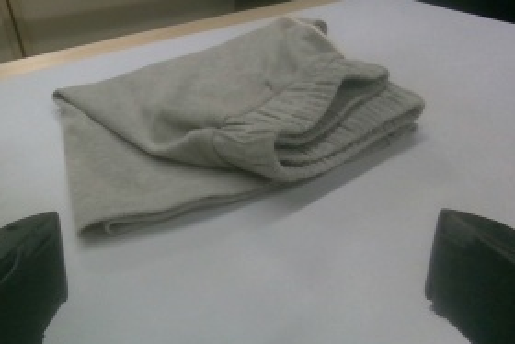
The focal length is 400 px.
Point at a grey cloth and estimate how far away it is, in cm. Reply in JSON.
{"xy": [236, 118], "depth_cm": 23.5}
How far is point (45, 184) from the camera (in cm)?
24.2
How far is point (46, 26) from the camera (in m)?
1.373
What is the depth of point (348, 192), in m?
0.235
